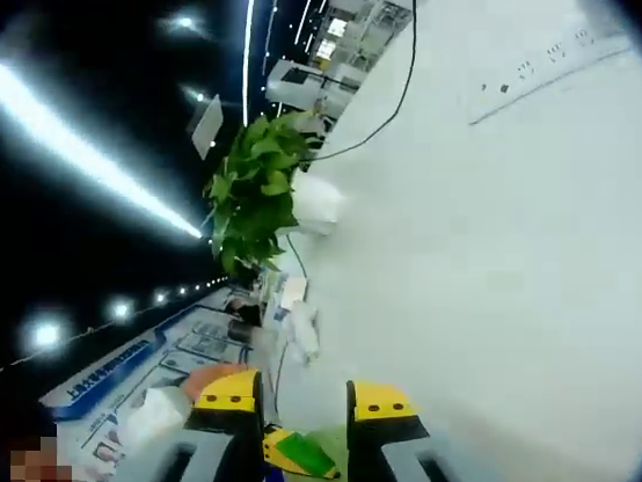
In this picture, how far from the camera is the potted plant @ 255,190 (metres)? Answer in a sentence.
From where the picture was taken, the potted plant @ 255,190 is about 0.459 metres away.
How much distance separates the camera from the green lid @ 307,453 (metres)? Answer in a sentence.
In this image, the depth of the green lid @ 307,453 is roughly 0.117 metres.
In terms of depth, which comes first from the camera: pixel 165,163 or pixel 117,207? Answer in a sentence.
Measured from the camera, the closer of pixel 165,163 and pixel 117,207 is pixel 117,207.
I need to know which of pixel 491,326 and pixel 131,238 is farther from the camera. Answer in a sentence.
Seen from the camera, of pixel 491,326 and pixel 131,238 the further one is pixel 131,238.
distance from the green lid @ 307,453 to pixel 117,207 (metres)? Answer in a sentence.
Measured in 3D, the distance from the green lid @ 307,453 to pixel 117,207 is 3.353 metres.
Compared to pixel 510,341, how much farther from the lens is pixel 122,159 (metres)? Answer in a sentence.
Compared with pixel 510,341, pixel 122,159 is farther from the lens by 1.993 metres.
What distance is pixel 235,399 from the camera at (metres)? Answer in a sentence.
The camera sees pixel 235,399 at a depth of 0.073 metres.
